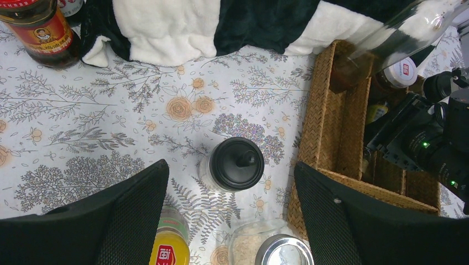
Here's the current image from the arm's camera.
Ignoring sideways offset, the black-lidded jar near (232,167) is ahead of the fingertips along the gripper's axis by 6.1 centimetres.
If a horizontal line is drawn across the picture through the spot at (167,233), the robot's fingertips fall above it.
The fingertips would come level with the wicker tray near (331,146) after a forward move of 18.9 centimetres.
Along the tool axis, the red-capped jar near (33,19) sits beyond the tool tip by 17.1 centimetres.
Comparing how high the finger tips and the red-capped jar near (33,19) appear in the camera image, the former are lower.
